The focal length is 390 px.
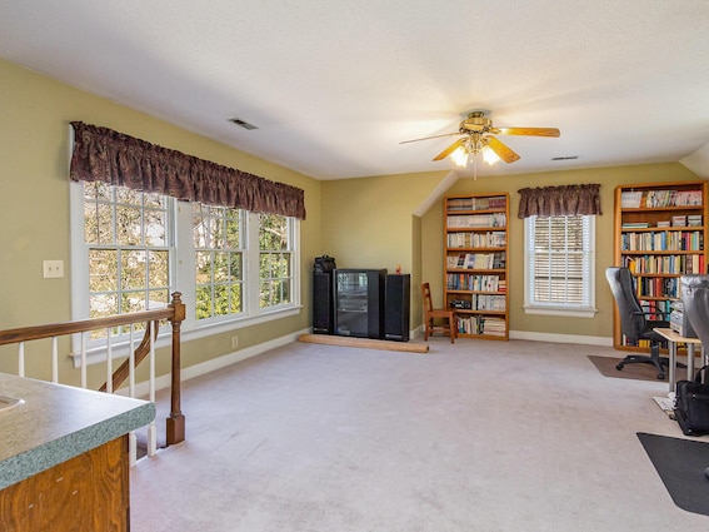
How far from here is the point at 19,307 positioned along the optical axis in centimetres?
257

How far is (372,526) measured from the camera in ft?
5.69

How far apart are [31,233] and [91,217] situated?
47 cm

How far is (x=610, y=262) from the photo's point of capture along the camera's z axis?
208 inches

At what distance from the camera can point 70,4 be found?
6.30ft

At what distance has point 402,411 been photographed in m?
3.04

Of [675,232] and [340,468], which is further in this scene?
[675,232]

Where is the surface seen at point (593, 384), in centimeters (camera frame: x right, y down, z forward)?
(224, 111, 366)

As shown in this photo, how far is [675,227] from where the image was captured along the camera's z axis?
4.91 meters

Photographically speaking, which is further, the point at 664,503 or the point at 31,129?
the point at 31,129

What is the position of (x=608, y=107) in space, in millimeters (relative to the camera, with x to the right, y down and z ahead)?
(2074, -1298, 3185)

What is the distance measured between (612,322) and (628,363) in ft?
3.86

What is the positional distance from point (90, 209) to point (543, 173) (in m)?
5.43

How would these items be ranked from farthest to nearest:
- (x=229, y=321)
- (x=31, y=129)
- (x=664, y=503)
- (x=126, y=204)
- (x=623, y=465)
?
1. (x=229, y=321)
2. (x=126, y=204)
3. (x=31, y=129)
4. (x=623, y=465)
5. (x=664, y=503)

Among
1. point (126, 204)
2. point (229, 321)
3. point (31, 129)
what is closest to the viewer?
point (31, 129)

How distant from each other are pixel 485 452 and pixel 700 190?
4712mm

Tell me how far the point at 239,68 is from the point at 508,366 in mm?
3835

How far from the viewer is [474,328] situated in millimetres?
5809

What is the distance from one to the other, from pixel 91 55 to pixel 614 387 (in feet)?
15.7

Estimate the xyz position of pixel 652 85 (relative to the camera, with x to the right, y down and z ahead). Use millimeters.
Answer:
(2129, -1289, 2786)

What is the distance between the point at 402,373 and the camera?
159 inches

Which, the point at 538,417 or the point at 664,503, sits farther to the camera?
the point at 538,417

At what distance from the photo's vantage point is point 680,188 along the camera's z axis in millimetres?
4938
